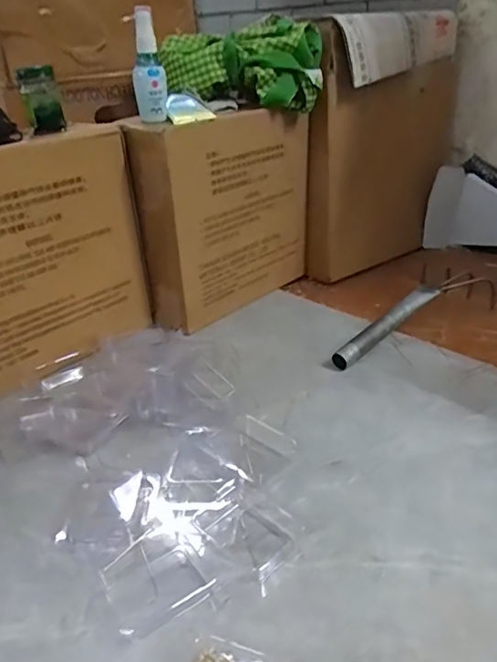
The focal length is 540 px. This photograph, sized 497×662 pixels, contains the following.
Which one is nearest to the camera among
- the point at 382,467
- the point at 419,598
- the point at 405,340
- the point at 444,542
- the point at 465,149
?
the point at 419,598

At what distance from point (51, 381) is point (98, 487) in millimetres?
228

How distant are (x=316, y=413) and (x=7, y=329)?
1.235 feet

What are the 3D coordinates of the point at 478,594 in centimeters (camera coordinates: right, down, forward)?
(17.1, 19.6, 39.0)

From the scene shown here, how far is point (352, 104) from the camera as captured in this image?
0.83 meters

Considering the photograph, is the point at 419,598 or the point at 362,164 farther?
the point at 362,164

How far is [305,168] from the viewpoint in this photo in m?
0.86

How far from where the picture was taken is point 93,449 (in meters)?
0.55

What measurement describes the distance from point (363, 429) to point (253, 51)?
1.736 feet

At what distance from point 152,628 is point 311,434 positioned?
252 mm

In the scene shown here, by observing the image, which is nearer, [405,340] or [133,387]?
[133,387]

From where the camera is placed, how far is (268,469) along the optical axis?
0.52 meters

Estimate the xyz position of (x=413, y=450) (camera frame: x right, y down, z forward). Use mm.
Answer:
(166, 121, 536)

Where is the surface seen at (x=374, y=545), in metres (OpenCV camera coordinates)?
(0.103, 0.177, 0.433)

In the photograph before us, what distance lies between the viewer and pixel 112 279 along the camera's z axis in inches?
28.59

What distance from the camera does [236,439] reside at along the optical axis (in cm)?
55.7

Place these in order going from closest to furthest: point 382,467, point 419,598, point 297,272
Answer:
point 419,598, point 382,467, point 297,272

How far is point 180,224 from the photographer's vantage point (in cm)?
69.3

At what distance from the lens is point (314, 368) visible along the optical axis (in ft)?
2.23

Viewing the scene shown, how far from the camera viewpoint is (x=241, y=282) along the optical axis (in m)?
0.83

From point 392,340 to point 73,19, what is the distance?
642 mm

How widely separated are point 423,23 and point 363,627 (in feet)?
2.78

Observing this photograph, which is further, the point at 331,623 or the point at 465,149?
the point at 465,149
